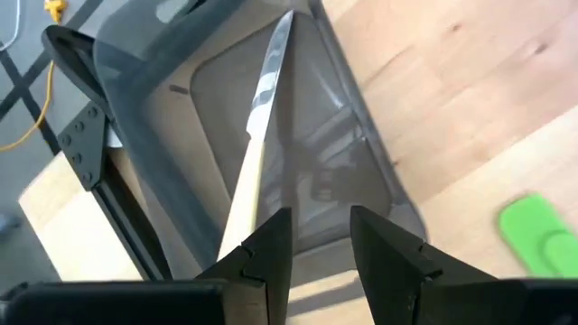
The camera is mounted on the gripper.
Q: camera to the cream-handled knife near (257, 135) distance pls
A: 7.5 in.
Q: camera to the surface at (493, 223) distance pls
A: 7.4 in.
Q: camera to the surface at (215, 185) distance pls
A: 9.8 in.
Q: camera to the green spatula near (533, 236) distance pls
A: 7.1 in.
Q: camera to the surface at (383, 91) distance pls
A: 8.1 in.
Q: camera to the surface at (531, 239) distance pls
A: 7.1 in.
